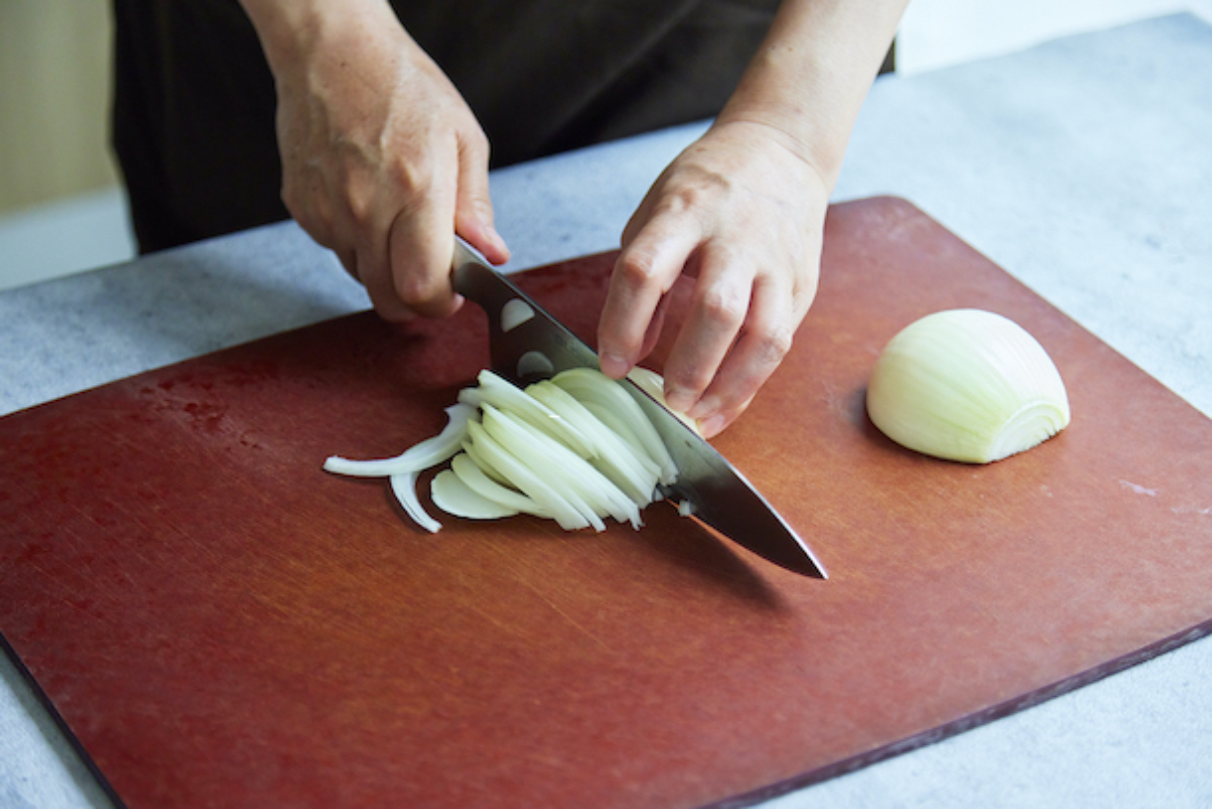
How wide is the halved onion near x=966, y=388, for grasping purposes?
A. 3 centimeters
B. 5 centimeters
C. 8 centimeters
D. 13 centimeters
C.
